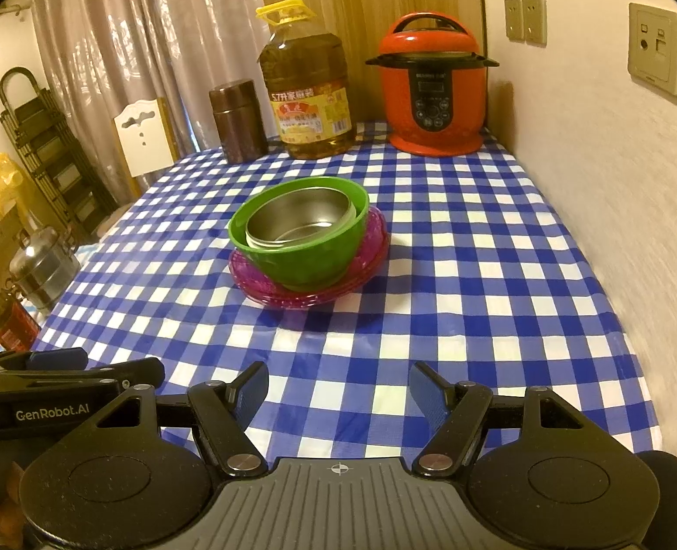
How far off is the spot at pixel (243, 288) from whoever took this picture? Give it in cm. 33.9 centimeters
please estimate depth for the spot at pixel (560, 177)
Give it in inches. 15.8 inches
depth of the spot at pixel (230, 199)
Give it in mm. 593 millimeters
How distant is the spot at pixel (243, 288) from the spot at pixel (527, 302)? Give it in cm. 30.8 centimeters
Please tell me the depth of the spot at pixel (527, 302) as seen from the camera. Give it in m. 0.311 meters
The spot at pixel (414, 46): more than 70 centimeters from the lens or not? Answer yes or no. no
